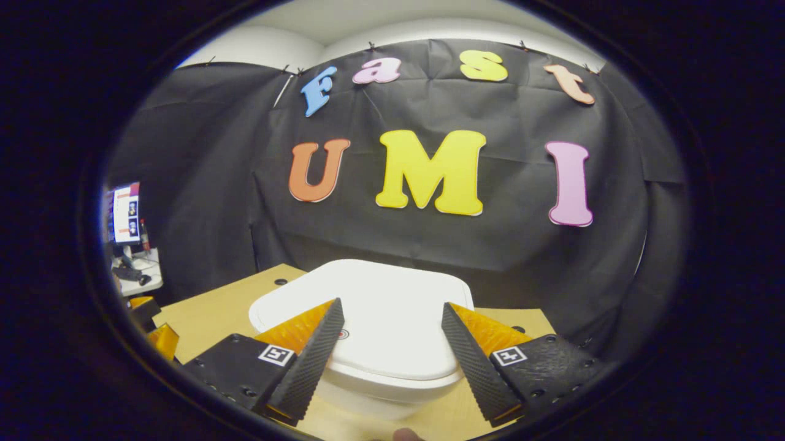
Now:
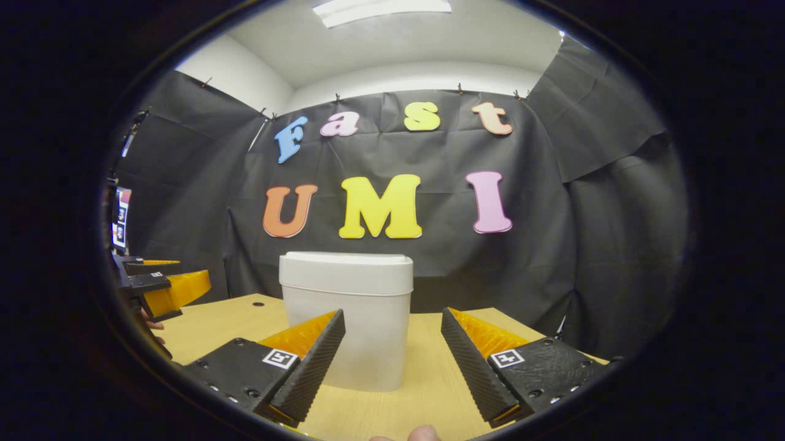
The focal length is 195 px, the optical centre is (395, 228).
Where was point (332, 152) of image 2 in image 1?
[368, 101]
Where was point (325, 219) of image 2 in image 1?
[360, 182]
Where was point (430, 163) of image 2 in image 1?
[499, 119]
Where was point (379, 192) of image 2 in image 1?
[429, 151]
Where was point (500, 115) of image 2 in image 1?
[578, 82]
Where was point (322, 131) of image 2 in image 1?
[355, 78]
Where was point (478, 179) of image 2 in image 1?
[561, 151]
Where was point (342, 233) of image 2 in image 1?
[380, 200]
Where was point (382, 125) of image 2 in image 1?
[431, 71]
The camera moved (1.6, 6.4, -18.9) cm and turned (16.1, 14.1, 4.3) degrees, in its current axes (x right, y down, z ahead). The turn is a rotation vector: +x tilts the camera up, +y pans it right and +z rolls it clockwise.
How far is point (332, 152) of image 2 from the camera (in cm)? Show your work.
Same point in image 1: (368, 101)
Lens distortion: too large to triangulate
Depth ≈ 89.8 cm
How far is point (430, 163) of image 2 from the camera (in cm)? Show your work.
Same point in image 1: (499, 119)
Lens distortion: too large to triangulate
Depth ≈ 81.8 cm
